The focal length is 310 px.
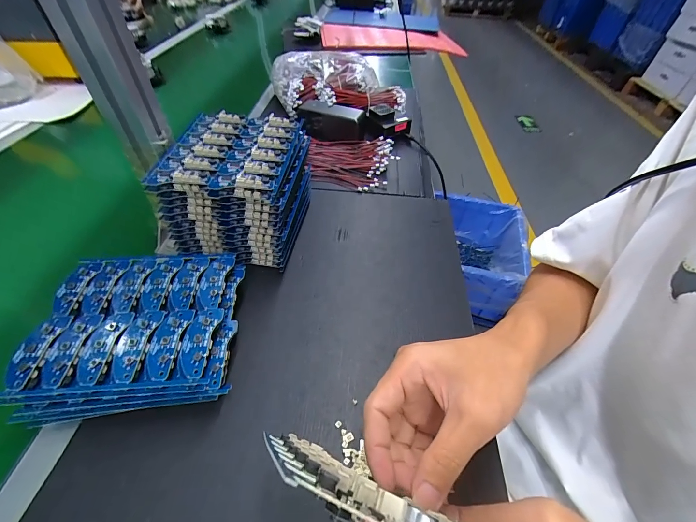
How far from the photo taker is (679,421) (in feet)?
0.720

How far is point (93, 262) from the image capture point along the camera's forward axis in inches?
12.46

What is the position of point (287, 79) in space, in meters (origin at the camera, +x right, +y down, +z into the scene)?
(-0.130, -0.388, 0.663)

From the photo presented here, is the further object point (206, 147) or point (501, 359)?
point (206, 147)

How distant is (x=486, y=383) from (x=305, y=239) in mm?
309

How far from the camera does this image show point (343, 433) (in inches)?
10.70

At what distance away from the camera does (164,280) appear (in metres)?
0.304

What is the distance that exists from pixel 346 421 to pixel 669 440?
24.2 cm

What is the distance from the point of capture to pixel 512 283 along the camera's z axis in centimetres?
99.5

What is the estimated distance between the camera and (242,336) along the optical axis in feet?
1.075

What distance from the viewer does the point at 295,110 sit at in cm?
65.2

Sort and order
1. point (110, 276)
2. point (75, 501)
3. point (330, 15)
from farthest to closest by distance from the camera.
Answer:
point (330, 15), point (110, 276), point (75, 501)

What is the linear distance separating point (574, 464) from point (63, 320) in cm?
51.2

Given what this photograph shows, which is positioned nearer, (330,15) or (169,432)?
(169,432)

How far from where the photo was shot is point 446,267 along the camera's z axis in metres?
0.408

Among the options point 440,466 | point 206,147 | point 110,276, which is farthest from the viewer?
point 206,147

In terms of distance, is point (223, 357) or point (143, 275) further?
point (143, 275)

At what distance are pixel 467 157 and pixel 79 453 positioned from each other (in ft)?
6.694

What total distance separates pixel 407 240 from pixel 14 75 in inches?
36.49

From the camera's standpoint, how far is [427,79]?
1403 mm

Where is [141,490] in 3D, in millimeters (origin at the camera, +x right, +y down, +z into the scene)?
(-163, 181, 244)

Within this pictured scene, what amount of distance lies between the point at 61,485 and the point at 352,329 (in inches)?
10.67

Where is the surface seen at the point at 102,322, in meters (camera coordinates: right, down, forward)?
(-0.217, 0.054, 0.273)
